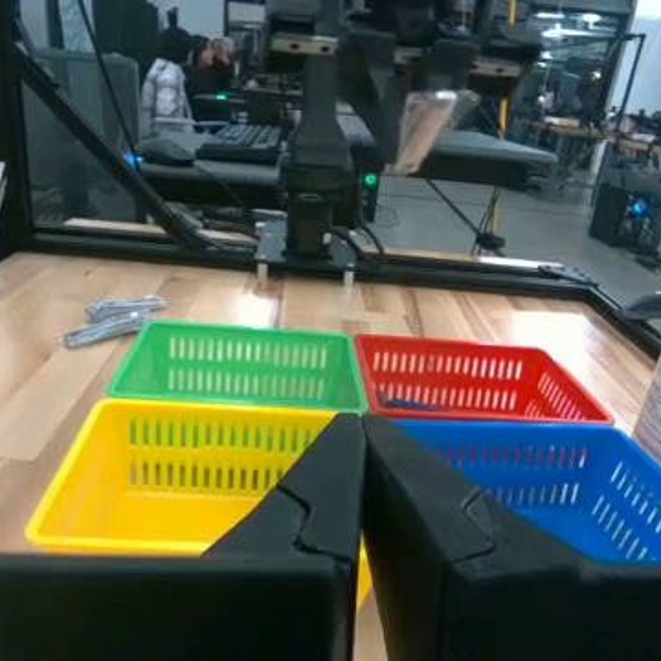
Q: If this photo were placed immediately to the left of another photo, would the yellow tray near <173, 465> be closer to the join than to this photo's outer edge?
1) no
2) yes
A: 1
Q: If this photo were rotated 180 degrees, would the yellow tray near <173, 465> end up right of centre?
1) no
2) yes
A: 2
